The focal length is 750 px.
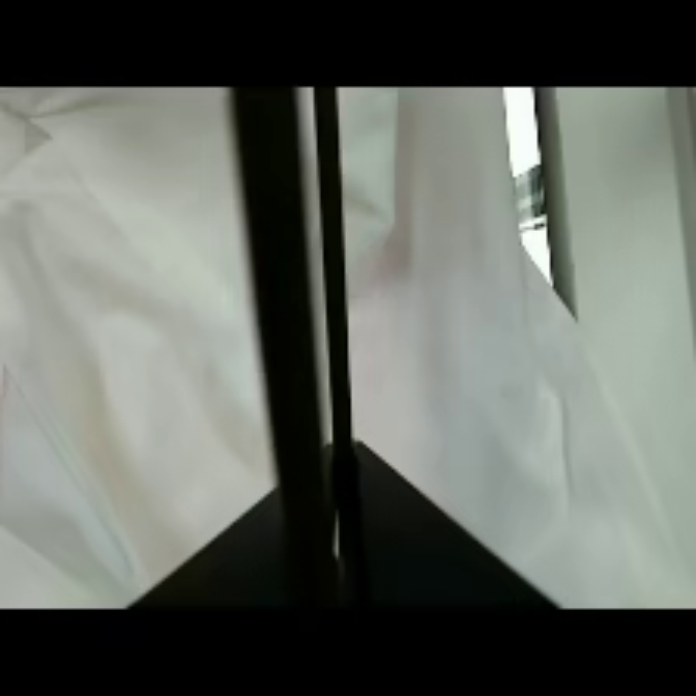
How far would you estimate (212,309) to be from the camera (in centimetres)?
28.7

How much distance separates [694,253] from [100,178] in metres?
0.269

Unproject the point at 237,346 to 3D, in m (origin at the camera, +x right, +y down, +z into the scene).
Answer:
(-0.034, -0.005, 0.288)

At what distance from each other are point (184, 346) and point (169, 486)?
0.173 feet

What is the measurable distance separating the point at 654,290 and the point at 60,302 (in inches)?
10.19

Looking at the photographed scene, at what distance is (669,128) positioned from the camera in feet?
1.153

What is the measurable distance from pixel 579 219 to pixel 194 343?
18.1 cm

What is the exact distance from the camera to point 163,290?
283 mm

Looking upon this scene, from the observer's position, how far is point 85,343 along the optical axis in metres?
0.274

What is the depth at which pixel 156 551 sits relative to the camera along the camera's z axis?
0.276 metres

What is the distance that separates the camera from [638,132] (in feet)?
1.137

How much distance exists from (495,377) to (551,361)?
0.028 metres

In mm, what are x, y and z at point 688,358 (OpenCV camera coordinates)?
(169, -1, 347)

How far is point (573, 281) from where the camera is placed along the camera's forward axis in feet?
1.092

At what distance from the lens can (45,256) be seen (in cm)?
27.6

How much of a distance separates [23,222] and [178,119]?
2.81 inches

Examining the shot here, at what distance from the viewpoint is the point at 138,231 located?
0.285 metres

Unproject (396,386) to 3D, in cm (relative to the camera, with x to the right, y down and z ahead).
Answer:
(2.9, 1.1, 30.5)
